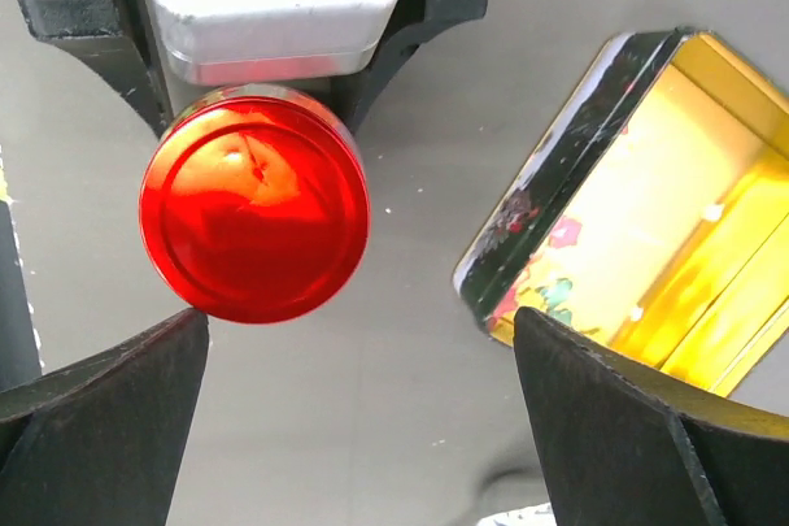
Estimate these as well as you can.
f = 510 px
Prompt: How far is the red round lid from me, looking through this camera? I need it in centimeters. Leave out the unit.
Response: 13.1

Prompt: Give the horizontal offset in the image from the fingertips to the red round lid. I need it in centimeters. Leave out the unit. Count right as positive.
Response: -2.6

